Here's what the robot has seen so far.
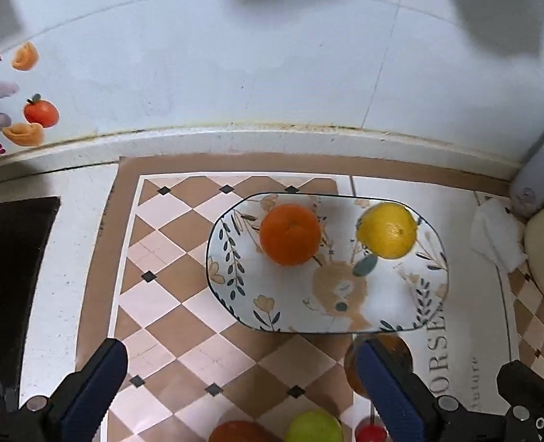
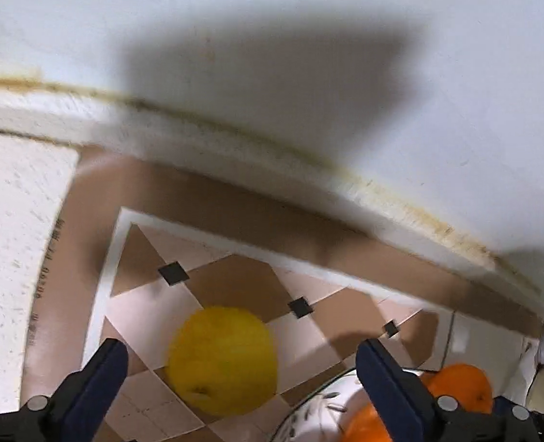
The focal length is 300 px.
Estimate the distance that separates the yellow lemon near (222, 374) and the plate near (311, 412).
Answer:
About 8.0 cm.
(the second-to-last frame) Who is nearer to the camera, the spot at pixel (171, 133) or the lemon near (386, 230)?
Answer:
The lemon near (386, 230).
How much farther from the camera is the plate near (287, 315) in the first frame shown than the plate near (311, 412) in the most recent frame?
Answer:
13.0 cm.
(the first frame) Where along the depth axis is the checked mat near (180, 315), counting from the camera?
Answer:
About 29.9 cm.
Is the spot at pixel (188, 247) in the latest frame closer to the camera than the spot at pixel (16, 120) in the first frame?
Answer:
Yes.
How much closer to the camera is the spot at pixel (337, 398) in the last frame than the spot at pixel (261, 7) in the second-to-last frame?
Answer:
6.5 cm.
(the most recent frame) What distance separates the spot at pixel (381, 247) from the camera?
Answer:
About 22.2 cm.
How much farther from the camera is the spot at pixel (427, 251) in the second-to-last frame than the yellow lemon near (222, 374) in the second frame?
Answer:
20.6 cm.
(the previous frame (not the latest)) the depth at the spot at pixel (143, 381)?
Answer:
About 25.9 cm.
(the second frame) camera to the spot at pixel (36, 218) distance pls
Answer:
About 14.4 cm.
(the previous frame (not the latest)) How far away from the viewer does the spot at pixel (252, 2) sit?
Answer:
About 23.4 cm.
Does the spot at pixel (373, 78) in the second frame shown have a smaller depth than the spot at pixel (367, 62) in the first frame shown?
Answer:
Yes.
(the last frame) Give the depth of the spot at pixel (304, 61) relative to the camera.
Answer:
About 9.5 cm.
